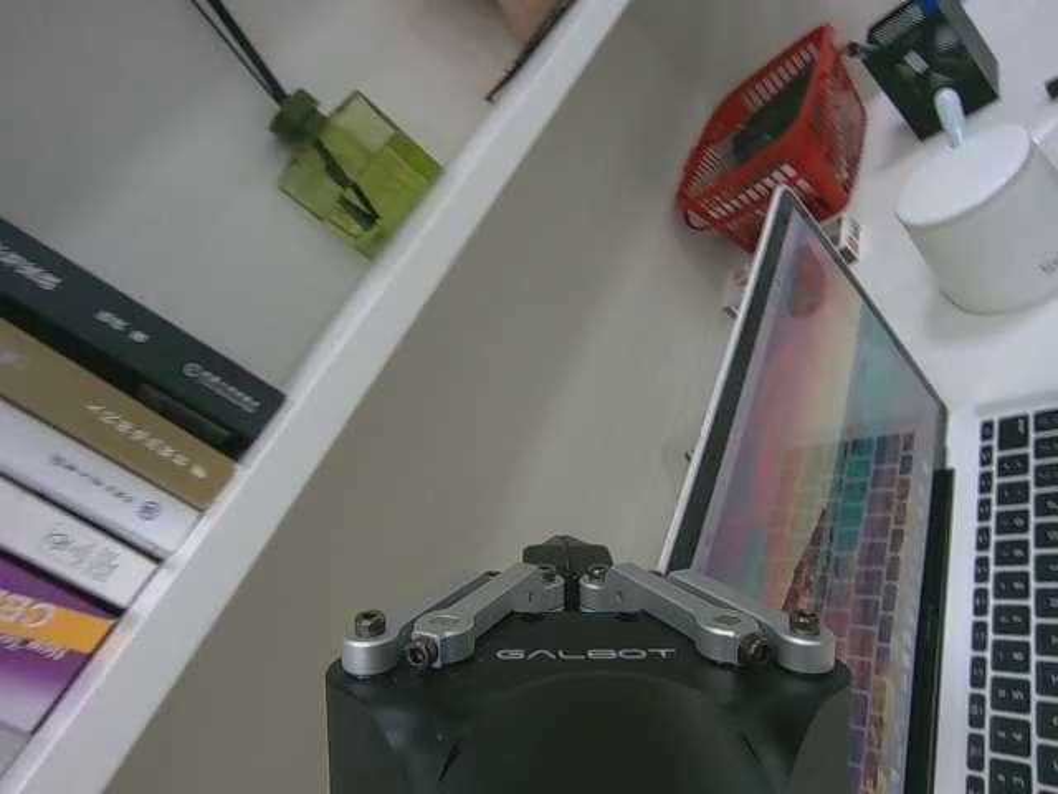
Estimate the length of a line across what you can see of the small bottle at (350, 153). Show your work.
Physical span ≈ 9.7 cm
Opposite edges: (306, 209), (381, 115)
Span in the image = √((381 - 306)² + (209 - 115)²) = 120 px
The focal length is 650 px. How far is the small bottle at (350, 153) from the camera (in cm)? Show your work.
Depth = focal length × physical span / span in the image = 650 × 9.7 / 120 = 52.5 cm
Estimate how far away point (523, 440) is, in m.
0.574
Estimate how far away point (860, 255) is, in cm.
62.5
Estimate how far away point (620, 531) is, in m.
0.613
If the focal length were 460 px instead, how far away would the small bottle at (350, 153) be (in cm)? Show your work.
Depth = focal length × physical span / span in the image = 460 × 9.7 / 120 = 37.2 cm
